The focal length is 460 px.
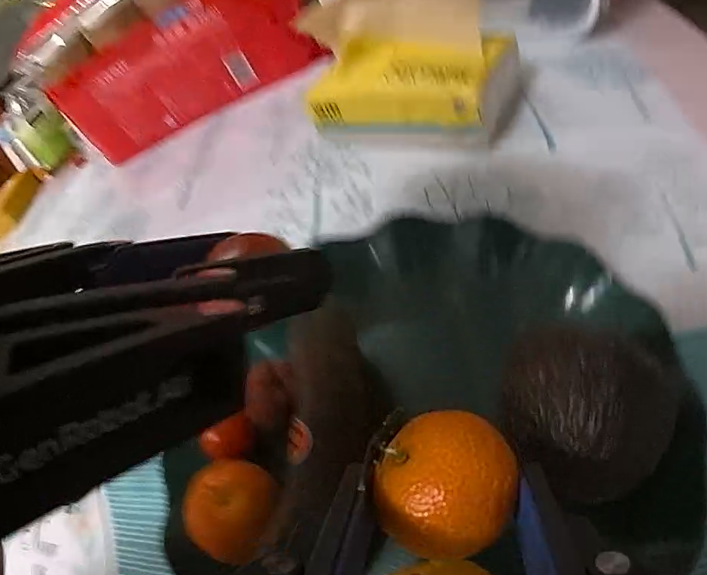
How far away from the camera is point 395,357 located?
212 mm

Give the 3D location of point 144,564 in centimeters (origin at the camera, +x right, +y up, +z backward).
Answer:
(-12.4, -14.3, -20.2)

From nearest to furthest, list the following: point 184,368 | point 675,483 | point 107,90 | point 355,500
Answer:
point 184,368 → point 355,500 → point 675,483 → point 107,90

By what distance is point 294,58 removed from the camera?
44.6 cm

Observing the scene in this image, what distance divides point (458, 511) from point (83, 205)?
560 mm

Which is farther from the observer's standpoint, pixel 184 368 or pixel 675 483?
pixel 675 483

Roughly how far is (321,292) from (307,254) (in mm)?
12

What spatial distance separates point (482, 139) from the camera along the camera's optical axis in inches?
10.94

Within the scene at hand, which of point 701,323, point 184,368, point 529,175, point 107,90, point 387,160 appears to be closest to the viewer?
point 184,368

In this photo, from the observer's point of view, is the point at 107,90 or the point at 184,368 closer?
the point at 184,368

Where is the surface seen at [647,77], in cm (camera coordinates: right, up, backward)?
(22.3, 18.2, -29.0)

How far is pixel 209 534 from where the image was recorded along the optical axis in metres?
0.161

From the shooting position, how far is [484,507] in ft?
0.306

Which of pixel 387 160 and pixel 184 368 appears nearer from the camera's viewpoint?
pixel 184 368

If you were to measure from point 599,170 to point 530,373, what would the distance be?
0.174 meters

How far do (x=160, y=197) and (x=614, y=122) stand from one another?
1.260 feet

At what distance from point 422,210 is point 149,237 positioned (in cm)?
24.2

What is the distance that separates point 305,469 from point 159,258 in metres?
0.089

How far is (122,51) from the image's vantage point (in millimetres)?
382

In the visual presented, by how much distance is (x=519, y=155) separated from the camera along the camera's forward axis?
0.896ft

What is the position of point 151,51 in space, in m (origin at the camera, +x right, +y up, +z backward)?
(-0.213, 0.241, -0.391)

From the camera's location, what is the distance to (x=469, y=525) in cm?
9.2

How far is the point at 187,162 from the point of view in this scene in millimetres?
428
